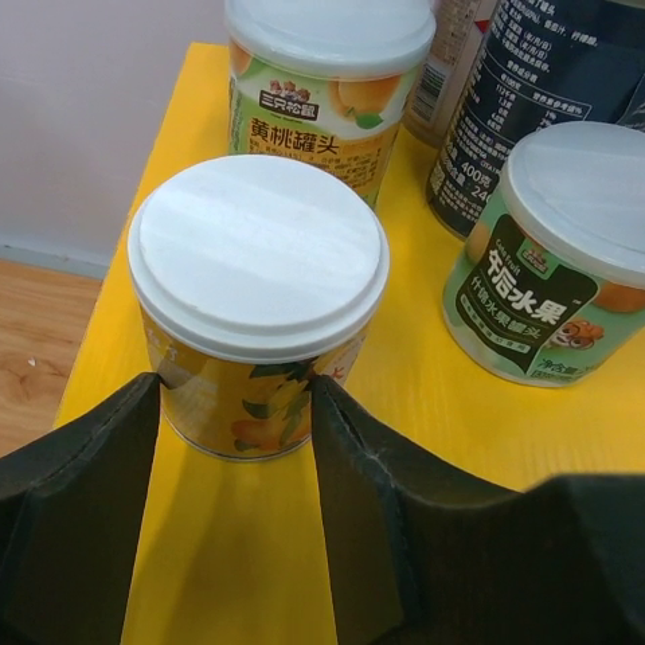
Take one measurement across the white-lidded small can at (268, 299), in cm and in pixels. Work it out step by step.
Physical size ≈ 9.0 cm
Edges: (235, 157), (302, 443)
Size in pixels = √((302 - 235)² + (443 - 157)²) = 294 px
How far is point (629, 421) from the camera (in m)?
0.19
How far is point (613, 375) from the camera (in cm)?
19.9
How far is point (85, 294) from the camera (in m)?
0.65
